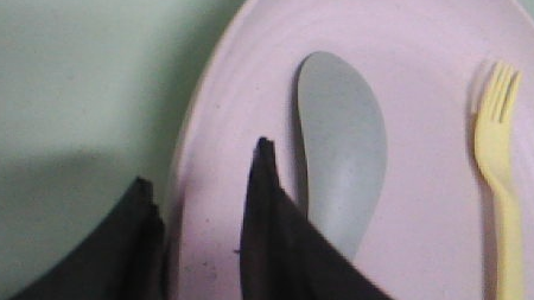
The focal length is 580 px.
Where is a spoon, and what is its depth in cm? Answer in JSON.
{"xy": [339, 113], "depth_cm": 18.4}
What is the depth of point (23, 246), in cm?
13.8
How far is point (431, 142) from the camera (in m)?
0.23
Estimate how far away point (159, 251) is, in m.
0.12
